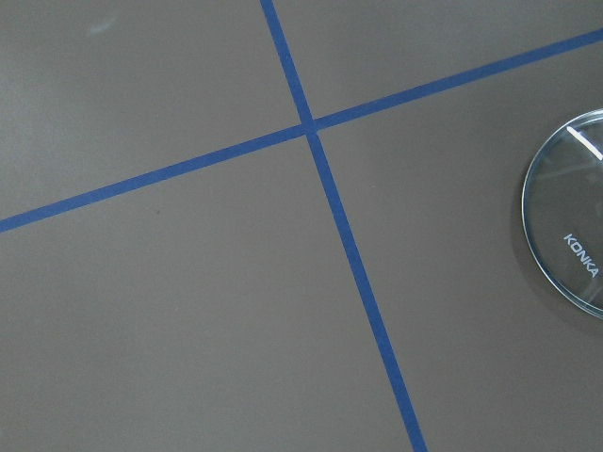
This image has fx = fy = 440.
> How far away from the viewer does pixel x=531, y=14 sit?
About 372 mm.
> How far back from the lens is pixel x=184, y=144?
About 365 mm.
> What is the distance between pixel x=184, y=144 and pixel x=19, y=212, measured point to point?
About 147 mm.
> Where along the depth axis is pixel x=162, y=269, counting from the camera?
About 352 mm.
